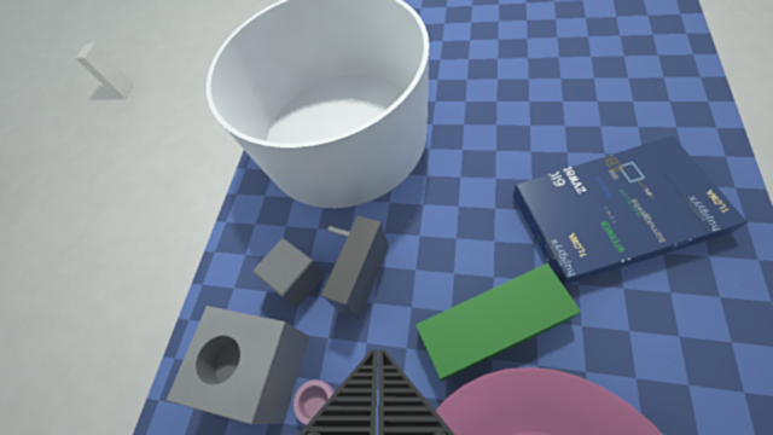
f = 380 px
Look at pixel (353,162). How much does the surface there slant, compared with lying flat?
86 degrees.
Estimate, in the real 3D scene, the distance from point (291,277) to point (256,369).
3.1 inches.
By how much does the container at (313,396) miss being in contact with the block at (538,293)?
3.2 inches.
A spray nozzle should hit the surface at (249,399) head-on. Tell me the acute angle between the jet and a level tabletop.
90 degrees.
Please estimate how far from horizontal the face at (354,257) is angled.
0 degrees.
